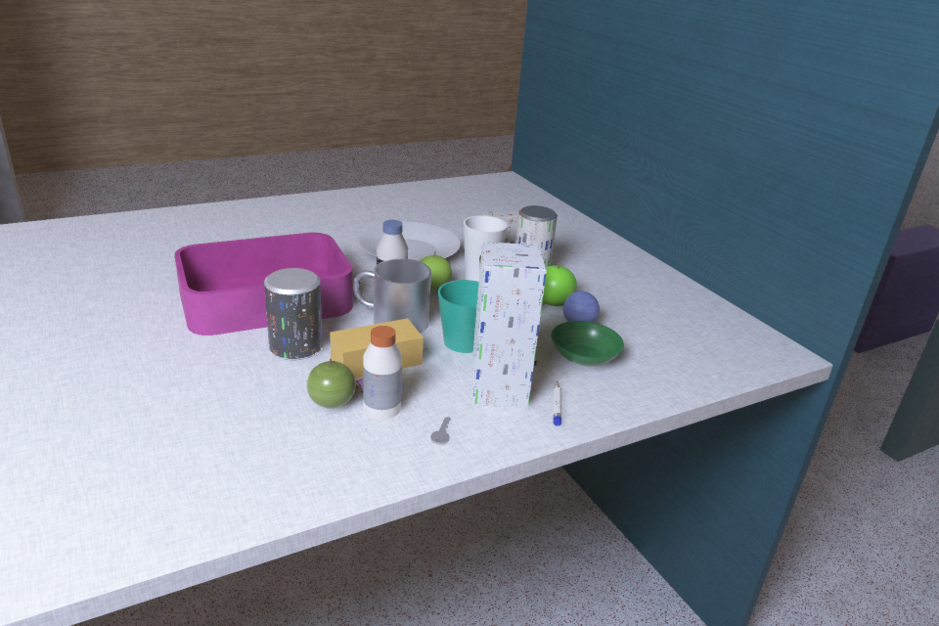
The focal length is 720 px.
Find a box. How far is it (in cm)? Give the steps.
Pixel: (507, 323)
Endpoints: (501, 406), (515, 244)
Size in pixels = sqrt((515 - 501)^2 + (406 - 244)^2) = 163 px
True size ≈ 21.1 cm
Depth = focal length * true size / size in pixels = 720 * 21.1 / 163 = 93.2 cm
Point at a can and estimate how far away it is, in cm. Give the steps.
Pixel: (293, 313)
Endpoints: (291, 268), (294, 359)
Size in pixels = sqrt((294 - 291)^2 + (359 - 268)^2) = 91 px
True size ≈ 12.5 cm
Depth = focal length * true size / size in pixels = 720 * 12.5 / 91 = 98.9 cm
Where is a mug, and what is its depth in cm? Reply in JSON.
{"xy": [398, 294], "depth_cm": 104.5}
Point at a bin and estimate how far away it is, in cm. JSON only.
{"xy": [252, 270], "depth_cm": 120.7}
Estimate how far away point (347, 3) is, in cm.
375.0
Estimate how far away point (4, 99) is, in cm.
323.4
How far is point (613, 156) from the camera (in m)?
1.462
